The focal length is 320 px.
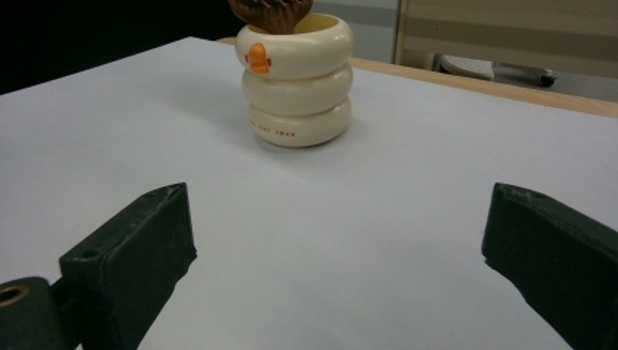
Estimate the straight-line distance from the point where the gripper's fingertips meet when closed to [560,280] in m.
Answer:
0.066

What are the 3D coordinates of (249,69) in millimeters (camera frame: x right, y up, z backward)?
(-47, 85, -254)

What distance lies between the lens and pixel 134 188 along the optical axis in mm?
261

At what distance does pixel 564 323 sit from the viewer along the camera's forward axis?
0.071m

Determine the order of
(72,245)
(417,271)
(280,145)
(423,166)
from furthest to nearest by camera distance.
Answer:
(280,145), (423,166), (72,245), (417,271)

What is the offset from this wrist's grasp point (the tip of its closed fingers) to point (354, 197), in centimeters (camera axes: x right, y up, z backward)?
(2.7, -1.1, -13.0)

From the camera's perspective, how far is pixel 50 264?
20.4 centimetres

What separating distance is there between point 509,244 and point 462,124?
10.48 inches

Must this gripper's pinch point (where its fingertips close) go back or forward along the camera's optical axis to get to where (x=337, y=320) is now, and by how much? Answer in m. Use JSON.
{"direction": "forward", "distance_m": 0.055}

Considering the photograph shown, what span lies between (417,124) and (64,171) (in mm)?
338

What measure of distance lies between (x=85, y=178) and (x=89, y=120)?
0.411 ft

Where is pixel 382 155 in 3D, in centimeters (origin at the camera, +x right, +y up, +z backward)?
(6.6, 1.7, -28.4)

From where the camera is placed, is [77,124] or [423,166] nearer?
[423,166]

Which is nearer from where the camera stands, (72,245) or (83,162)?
(72,245)

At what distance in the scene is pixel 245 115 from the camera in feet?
1.164

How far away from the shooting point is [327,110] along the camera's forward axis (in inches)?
11.08

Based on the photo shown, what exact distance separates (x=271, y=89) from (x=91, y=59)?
83.0cm

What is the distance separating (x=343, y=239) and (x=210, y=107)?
25.0 cm

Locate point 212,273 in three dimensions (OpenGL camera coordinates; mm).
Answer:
(-59, -61, -194)

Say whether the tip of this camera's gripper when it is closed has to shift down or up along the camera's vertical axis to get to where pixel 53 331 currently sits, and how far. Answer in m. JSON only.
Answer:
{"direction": "down", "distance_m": 0.018}

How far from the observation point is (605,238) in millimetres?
64

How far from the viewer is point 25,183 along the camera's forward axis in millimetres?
275

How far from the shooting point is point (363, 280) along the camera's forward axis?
18.6 centimetres

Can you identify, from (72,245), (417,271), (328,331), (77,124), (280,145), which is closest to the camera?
(328,331)

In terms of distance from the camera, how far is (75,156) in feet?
1.002

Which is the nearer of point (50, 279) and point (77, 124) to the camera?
point (50, 279)

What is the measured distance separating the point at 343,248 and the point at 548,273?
0.138 meters
